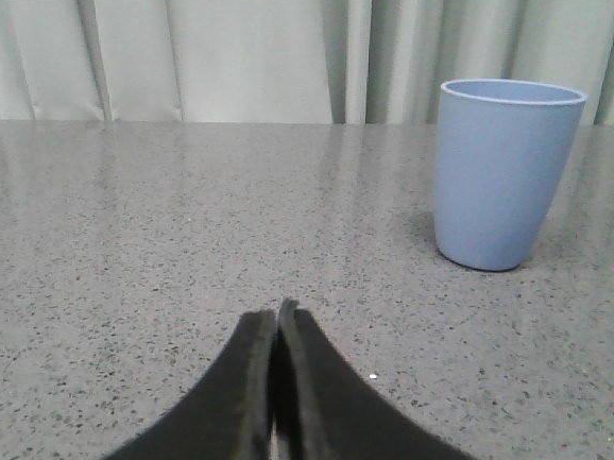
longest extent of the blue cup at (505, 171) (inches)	4.8
